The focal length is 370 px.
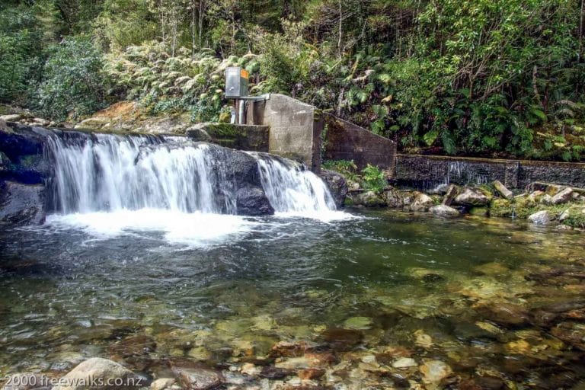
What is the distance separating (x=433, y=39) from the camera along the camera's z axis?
15125mm

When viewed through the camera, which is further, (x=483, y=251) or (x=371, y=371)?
(x=483, y=251)

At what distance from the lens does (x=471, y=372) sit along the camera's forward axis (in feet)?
8.61

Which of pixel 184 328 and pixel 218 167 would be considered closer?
pixel 184 328

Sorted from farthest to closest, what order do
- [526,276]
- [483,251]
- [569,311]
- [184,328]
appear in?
[483,251]
[526,276]
[569,311]
[184,328]

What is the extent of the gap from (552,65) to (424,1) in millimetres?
6428

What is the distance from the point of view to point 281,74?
53.9ft

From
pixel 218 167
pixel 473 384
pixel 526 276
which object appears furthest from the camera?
pixel 218 167

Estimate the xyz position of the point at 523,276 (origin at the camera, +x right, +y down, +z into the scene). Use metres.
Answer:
(3.20, 1.12, 5.06)

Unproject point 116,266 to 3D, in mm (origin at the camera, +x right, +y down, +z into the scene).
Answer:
(-2311, 938, 4816)

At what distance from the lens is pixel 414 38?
1723cm

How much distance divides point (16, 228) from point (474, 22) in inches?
579

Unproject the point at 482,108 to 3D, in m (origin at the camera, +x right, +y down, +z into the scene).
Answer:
(7.61, -3.46, 14.65)

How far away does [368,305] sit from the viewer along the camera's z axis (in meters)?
3.83

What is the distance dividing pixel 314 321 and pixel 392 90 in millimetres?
14586

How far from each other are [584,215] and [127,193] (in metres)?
11.8

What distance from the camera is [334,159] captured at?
45.5 ft

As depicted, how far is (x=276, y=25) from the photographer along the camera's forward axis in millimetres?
22812

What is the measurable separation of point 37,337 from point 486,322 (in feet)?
12.8

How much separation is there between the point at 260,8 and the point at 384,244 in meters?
20.7

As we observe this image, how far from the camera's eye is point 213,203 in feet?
31.3

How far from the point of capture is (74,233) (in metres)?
6.62

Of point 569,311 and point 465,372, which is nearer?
point 465,372
